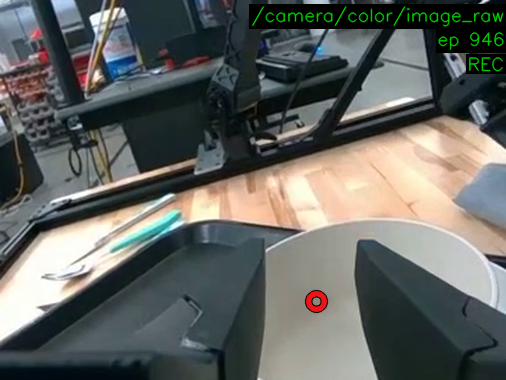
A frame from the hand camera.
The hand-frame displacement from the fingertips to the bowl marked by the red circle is 0.025 metres to the right, 0.150 metres down and 0.196 metres forward.
